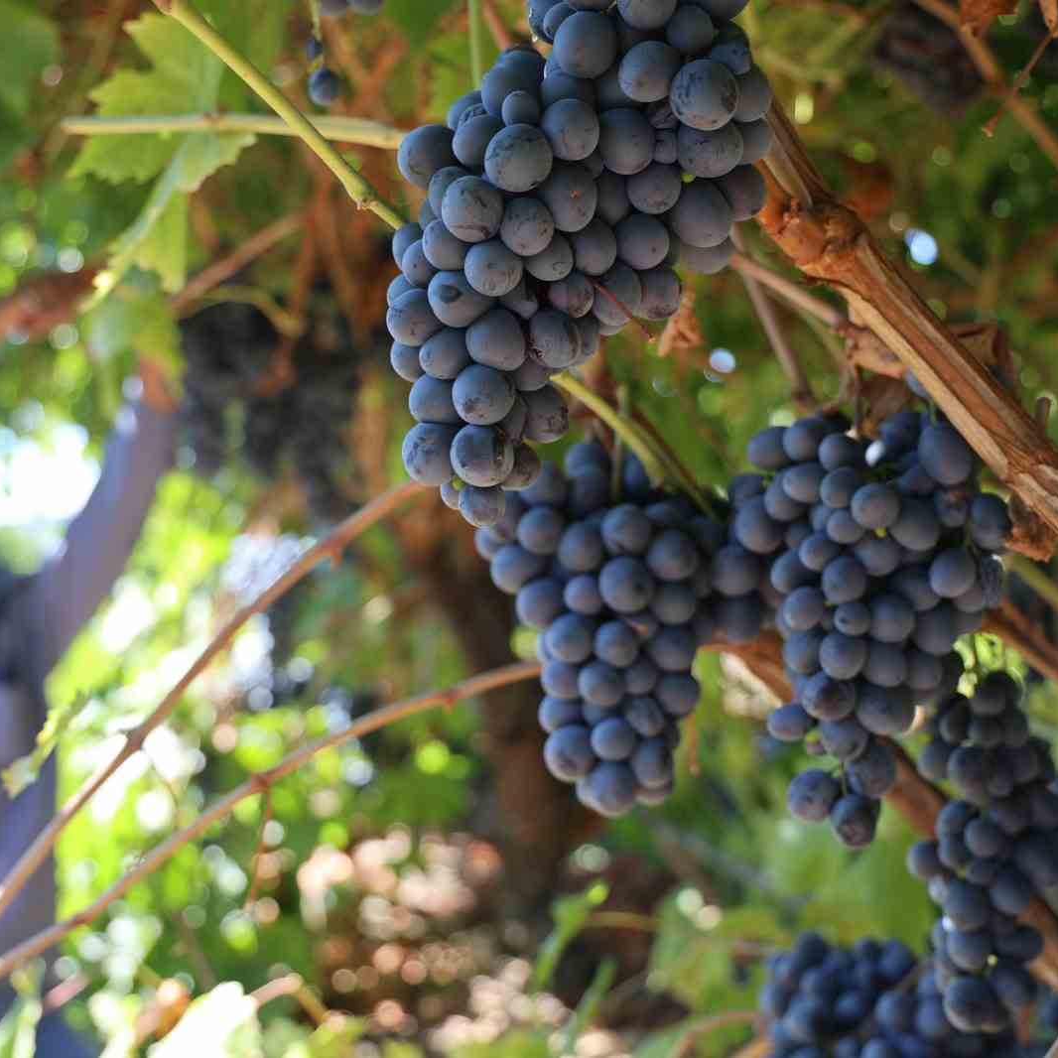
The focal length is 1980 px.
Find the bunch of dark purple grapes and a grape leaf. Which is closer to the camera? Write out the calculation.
Bunch of dark purple grapes: pixel (867, 590), depth ≈ 78.7 cm
Grape leaf: pixel (152, 95), depth ≈ 89.8 cm
Comparison: 78.7 < 89.8
Answer: bunch of dark purple grapes
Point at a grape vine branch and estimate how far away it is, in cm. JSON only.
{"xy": [221, 814], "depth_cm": 86.4}
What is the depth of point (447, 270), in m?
0.684
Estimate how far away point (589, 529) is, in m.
0.814
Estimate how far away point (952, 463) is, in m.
0.769
